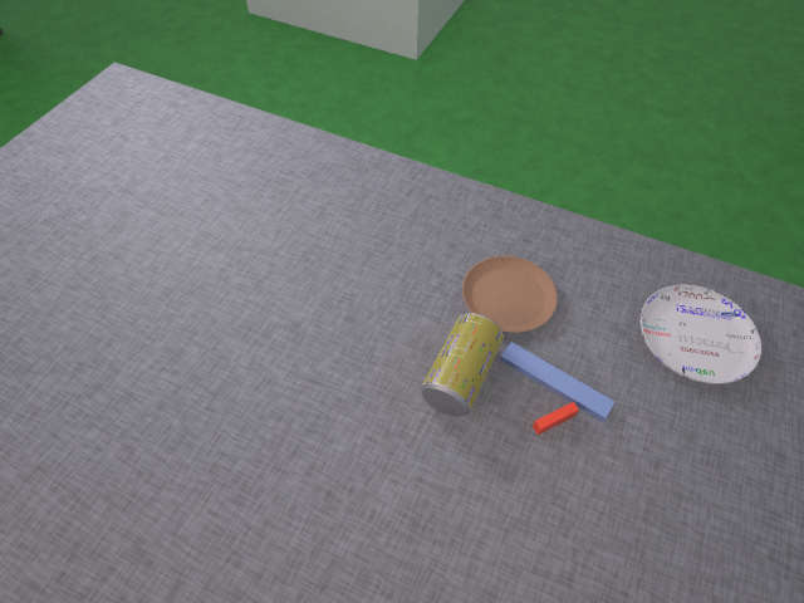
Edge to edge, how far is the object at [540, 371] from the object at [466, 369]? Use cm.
approx. 1.0 centimetres

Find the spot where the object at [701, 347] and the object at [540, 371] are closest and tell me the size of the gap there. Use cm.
approx. 9.0 centimetres

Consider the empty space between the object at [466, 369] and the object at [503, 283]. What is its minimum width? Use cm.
approx. 1.9 centimetres

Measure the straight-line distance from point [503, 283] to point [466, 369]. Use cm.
approx. 20.0 centimetres

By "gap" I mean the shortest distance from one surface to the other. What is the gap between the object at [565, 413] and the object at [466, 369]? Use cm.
approx. 7.6 centimetres

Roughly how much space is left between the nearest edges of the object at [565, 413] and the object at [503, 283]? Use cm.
approx. 11.6 centimetres

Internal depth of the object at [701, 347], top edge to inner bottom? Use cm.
approx. 1.5 centimetres

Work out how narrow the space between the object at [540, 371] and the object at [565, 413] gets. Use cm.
approx. 0.8 centimetres

